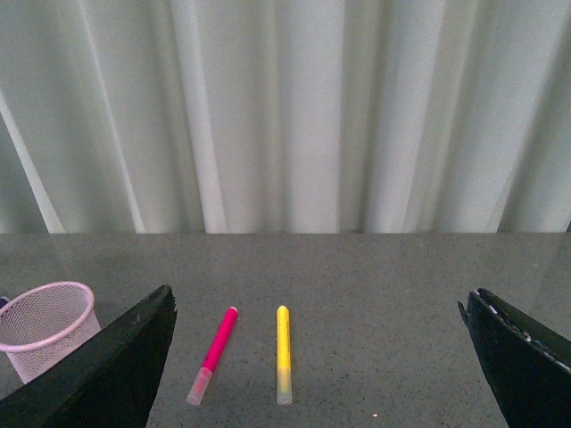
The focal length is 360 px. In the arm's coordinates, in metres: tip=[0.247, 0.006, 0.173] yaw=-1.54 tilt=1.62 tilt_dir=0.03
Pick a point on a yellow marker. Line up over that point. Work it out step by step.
Yellow marker: at (284, 356)
Where the gripper would land: below the picture
Gap right in the picture: about -0.019 m
Gap up in the picture: about 0.205 m
Picture right, in the arm's axes = (cos(yaw), sin(yaw)) = (cos(-1.54), sin(-1.54)) = (0.031, -1.000)
Picture up, in the arm's axes = (-sin(yaw), cos(yaw)) = (1.000, 0.031)
Move = gap right * picture right + gap up * picture up = -0.019 * (0.031, -1.000) + 0.205 * (1.000, 0.031) = (0.204, 0.025) m
New position = tip + move = (0.247, 0.006) + (0.204, 0.025) = (0.451, 0.031) m
Distance to move = sqrt(0.204^2 + 0.025^2) = 0.206 m
Lined up to begin with (within 0.02 m)? 0.206 >= 0.02, so no
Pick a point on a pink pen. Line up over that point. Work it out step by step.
Pink pen: at (194, 396)
Where the gripper would land: below the picture
Gap right in the picture: about -0.110 m
Gap up in the picture: about 0.161 m
Picture right, in the arm's axes = (cos(yaw), sin(yaw)) = (cos(-1.54), sin(-1.54)) = (0.031, -1.000)
Picture up, in the arm's axes = (-sin(yaw), cos(yaw)) = (1.000, 0.031)
Move = gap right * picture right + gap up * picture up = -0.110 * (0.031, -1.000) + 0.161 * (1.000, 0.031) = (0.158, 0.115) m
New position = tip + move = (0.247, 0.006) + (0.158, 0.115) = (0.405, 0.121) m
Distance to move = sqrt(0.158^2 + 0.115^2) = 0.195 m
Lined up to begin with (within 0.02 m)? 0.195 >= 0.02, so no
